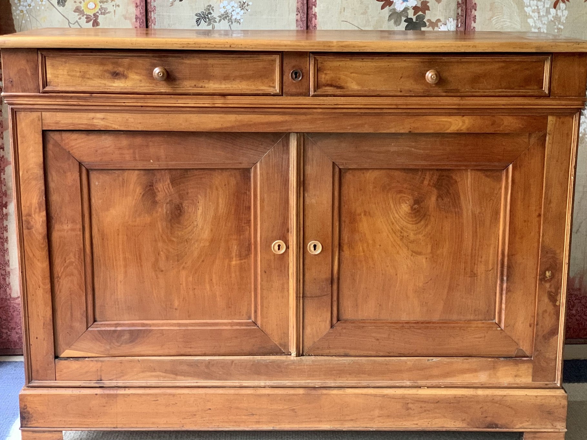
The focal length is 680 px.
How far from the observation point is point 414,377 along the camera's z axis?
167 centimetres

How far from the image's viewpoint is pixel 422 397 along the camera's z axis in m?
1.66

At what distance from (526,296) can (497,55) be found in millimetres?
579

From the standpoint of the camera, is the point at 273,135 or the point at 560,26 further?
the point at 560,26

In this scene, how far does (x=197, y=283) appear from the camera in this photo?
1.64 m

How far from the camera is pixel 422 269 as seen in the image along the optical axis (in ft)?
5.39

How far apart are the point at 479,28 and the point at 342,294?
3.27 feet

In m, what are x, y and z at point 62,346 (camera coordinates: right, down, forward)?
(-0.56, 0.31, 1.65)

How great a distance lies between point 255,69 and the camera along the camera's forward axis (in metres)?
1.53

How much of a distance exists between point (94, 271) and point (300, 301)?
50 cm

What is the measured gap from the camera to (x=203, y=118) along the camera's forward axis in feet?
5.08

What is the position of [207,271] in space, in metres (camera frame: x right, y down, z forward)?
(-0.21, 0.12, 1.64)

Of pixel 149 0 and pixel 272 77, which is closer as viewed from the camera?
pixel 272 77

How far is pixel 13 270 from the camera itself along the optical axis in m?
2.20

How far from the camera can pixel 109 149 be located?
1567 mm

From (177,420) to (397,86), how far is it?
0.97 metres

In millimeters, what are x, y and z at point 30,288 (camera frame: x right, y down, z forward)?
(-630, 165, 1616)

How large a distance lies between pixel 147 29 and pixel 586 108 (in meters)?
1.38

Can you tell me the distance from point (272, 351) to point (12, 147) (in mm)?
782

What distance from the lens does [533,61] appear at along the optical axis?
154cm
